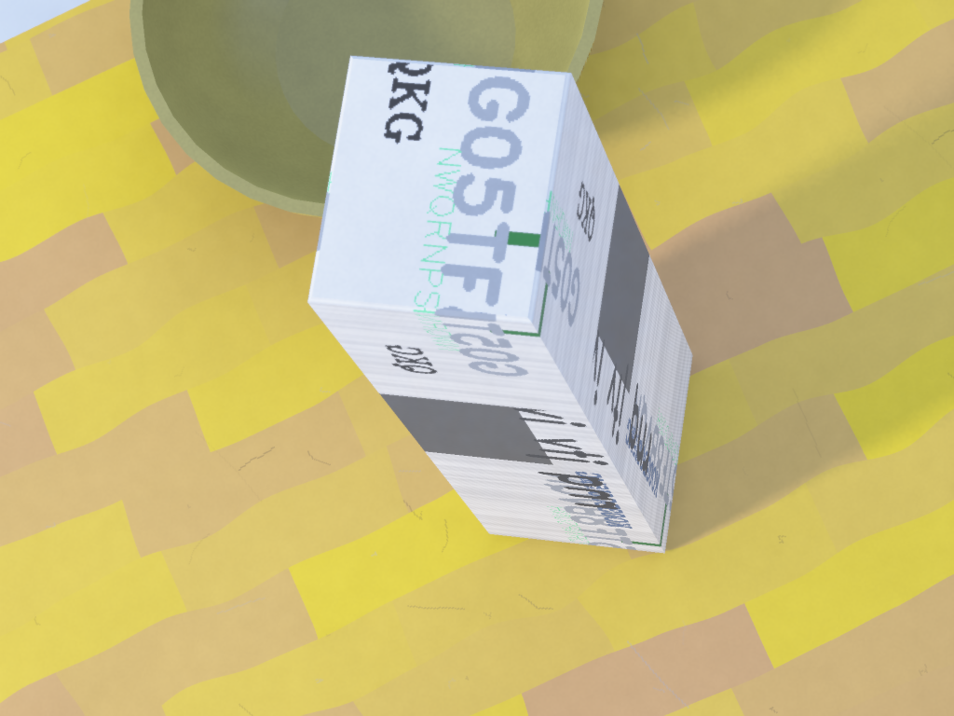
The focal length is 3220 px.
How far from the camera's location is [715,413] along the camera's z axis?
0.717 m

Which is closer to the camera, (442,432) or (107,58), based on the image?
(442,432)

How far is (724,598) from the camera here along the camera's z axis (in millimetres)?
704

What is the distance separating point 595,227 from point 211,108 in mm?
171

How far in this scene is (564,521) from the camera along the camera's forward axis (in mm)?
693

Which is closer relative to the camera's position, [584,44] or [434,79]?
[434,79]

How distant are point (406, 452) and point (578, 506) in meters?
0.063

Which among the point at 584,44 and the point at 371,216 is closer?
the point at 371,216

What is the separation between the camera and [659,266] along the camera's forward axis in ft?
2.392

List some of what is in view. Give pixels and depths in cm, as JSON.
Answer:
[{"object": "box", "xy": [504, 298], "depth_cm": 54.8}]

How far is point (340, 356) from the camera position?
73.7cm

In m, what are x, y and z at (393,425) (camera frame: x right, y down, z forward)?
(-0.019, 0.015, 0.730)

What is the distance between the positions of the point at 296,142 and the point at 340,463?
3.01 inches

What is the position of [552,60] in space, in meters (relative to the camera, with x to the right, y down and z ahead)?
(0.017, -0.068, 0.732)

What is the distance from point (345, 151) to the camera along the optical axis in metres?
0.561

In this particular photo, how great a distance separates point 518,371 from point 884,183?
0.571 feet

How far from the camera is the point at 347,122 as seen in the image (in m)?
0.562

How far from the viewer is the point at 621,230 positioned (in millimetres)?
620
